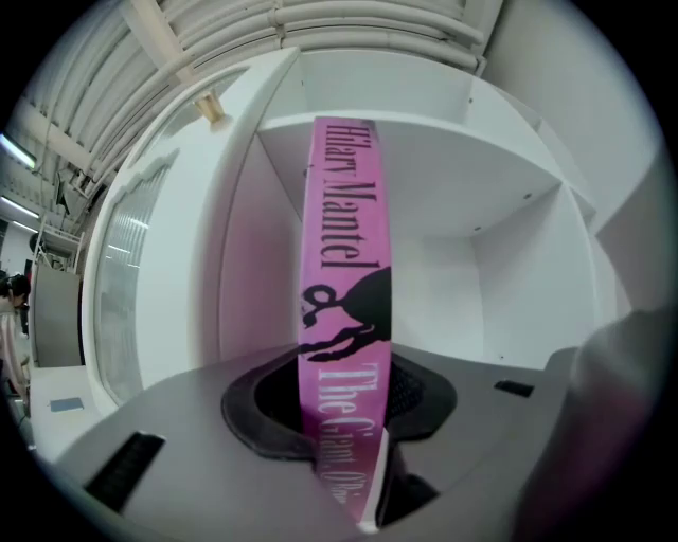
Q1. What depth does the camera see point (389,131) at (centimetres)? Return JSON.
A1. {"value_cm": 10.4}

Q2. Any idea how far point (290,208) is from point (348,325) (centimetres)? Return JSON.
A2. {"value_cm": 16.8}

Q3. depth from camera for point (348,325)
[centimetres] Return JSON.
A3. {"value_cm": 6.6}

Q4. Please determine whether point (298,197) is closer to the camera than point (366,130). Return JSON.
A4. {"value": false}

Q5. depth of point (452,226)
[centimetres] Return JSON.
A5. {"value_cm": 26.5}

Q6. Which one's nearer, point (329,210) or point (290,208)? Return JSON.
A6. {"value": "point (329,210)"}

